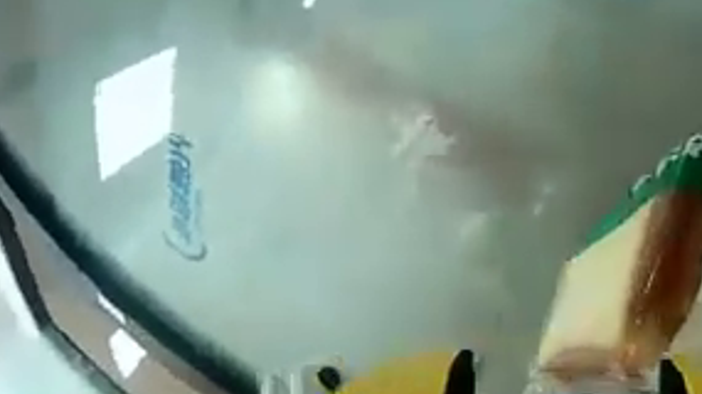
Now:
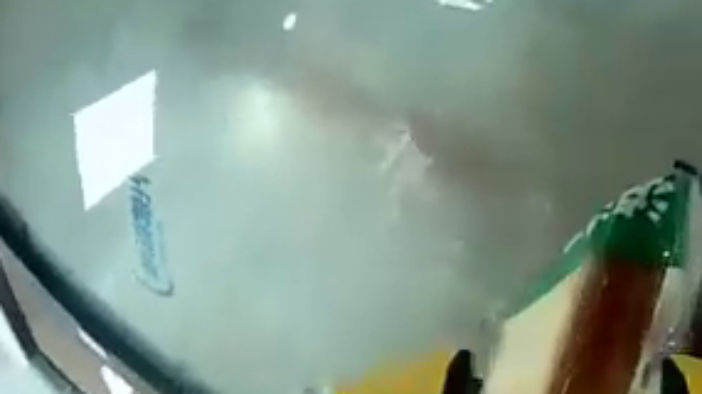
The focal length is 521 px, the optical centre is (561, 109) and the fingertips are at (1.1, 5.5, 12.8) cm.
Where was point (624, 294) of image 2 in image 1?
[690, 222]
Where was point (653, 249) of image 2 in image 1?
out of view
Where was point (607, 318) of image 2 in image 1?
[676, 244]
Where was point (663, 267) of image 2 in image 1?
out of view
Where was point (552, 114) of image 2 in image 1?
[576, 101]
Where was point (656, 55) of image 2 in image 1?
[675, 49]
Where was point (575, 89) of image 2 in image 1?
[593, 76]
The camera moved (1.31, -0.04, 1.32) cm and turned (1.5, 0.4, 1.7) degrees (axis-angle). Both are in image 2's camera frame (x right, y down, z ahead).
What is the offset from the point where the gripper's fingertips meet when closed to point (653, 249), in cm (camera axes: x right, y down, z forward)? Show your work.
Same point in image 1: out of view, so can't triangulate
Estimated depth ≈ 14.4 cm
Right of the camera ≈ 2.7 cm
Down from the camera ≈ 4.0 cm
Offset = (right, down, depth) - fingertips = (2.7, 4.0, 14.4) - (1.1, 5.5, 12.8) = (1.6, -1.5, 1.6) cm
Between the fingers? no
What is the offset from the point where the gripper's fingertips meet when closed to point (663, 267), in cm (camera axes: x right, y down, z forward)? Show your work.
Same point in image 1: out of view, so can't triangulate
Estimated depth ≈ 14.2 cm
Right of the camera ≈ 2.9 cm
Down from the camera ≈ 4.5 cm
Offset = (right, down, depth) - fingertips = (2.9, 4.5, 14.2) - (1.1, 5.5, 12.8) = (1.8, -1.0, 1.4) cm
Between the fingers? maybe
